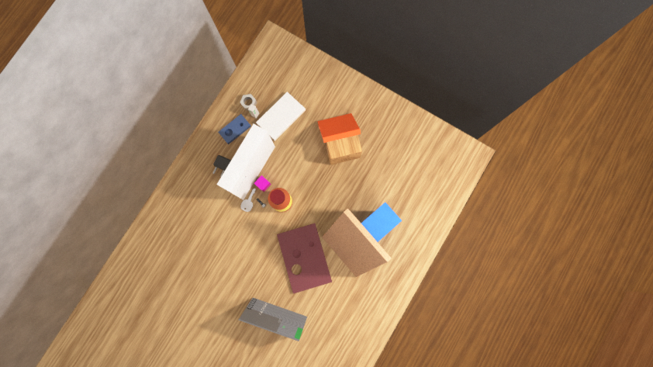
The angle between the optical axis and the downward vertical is 9 deg.
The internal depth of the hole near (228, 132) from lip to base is 0.9 cm.
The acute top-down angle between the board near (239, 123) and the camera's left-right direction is 40 deg.
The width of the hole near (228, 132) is 1.8 cm.
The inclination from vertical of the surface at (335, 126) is 39 deg.
